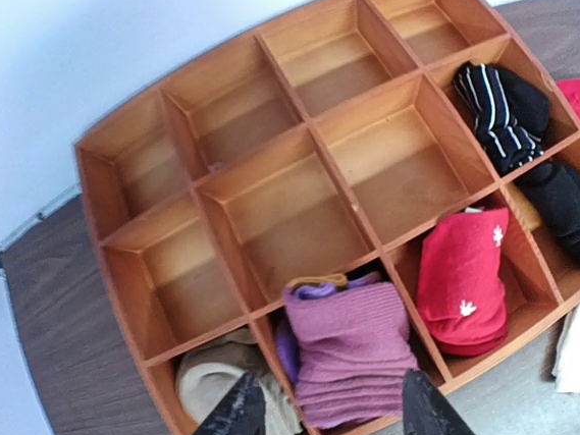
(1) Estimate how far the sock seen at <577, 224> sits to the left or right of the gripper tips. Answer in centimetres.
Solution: Approximately 16.2 cm to the right.
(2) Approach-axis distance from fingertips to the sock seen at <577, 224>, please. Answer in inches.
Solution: Close to 4.2 in.
